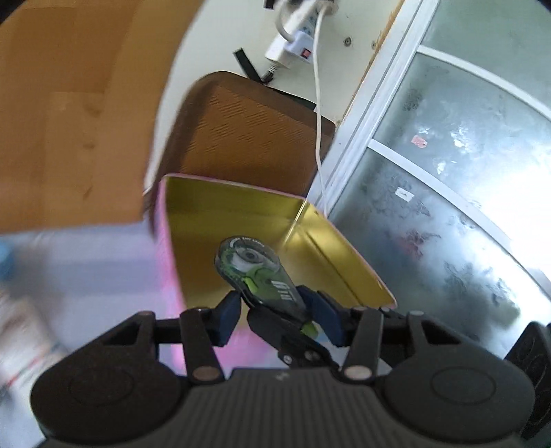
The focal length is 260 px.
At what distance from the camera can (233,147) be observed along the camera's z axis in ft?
1.295

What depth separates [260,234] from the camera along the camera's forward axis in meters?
0.444

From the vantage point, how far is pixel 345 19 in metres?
0.361

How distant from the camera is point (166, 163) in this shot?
1.152 ft

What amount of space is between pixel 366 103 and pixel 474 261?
1.297ft

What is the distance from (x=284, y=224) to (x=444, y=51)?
0.534 metres

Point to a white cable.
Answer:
(319,114)

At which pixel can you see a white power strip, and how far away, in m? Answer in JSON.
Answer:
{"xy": [296, 41], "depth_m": 0.295}

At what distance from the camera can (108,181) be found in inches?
12.15

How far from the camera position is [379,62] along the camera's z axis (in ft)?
1.481

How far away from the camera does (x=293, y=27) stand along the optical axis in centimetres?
28.8

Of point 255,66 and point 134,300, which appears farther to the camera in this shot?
point 255,66

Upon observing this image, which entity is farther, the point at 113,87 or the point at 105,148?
the point at 105,148

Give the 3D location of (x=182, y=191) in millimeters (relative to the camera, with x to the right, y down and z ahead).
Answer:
(-144, -59, 336)

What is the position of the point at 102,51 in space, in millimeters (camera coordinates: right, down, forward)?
(-226, -224, 191)

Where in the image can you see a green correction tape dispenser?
(257, 272)

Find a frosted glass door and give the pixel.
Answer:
(448, 179)

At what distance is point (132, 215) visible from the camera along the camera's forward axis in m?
0.360

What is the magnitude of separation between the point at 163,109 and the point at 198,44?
0.354 ft

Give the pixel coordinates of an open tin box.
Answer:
(193, 241)

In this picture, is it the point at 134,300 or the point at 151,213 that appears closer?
the point at 134,300

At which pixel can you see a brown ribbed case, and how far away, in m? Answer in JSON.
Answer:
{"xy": [248, 134], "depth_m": 0.397}

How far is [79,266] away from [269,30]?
0.427 metres
